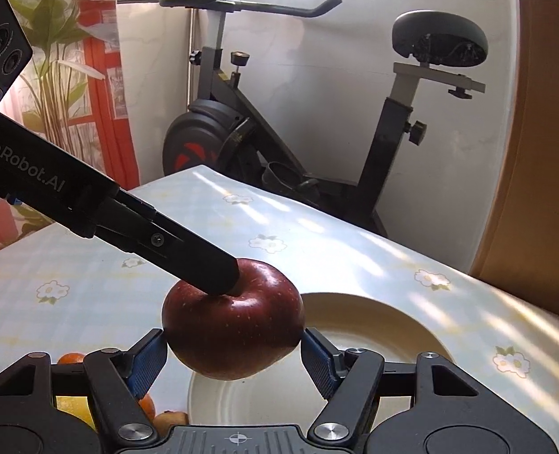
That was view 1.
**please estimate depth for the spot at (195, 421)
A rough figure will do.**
Approximately 18 centimeters.

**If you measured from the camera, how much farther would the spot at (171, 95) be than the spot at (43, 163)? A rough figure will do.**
Approximately 119 centimeters.

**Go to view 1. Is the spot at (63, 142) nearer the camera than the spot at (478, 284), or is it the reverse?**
The spot at (478, 284).

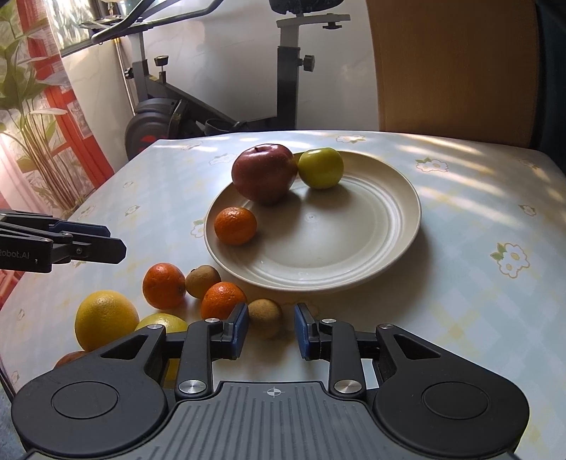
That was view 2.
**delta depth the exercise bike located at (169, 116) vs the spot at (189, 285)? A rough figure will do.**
Approximately 66 centimeters.

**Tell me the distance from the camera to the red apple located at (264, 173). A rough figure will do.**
Approximately 24 centimeters.

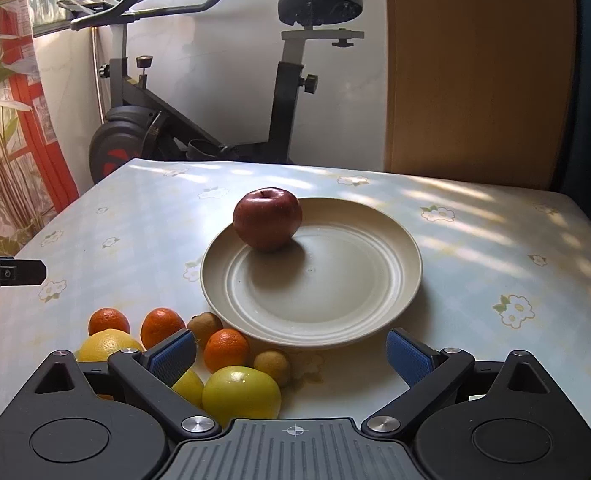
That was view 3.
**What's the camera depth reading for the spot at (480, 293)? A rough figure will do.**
Approximately 26 centimeters.

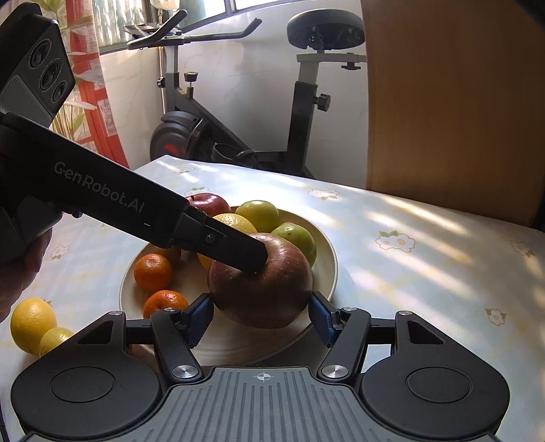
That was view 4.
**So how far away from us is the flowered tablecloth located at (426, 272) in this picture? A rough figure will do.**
Approximately 21 centimeters.

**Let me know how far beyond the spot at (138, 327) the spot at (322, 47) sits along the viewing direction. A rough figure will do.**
Approximately 44 centimeters.

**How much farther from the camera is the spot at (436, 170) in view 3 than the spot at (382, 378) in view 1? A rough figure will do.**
40 centimeters.

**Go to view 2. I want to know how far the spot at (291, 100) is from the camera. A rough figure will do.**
Approximately 72 centimeters.

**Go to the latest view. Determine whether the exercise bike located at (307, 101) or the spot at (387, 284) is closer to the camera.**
The spot at (387, 284).

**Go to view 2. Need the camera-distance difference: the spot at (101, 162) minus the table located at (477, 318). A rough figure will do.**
Approximately 61 centimeters.

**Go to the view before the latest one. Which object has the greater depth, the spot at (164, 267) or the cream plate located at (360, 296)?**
The spot at (164, 267).

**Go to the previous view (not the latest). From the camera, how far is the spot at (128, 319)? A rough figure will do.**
Approximately 27 centimeters.

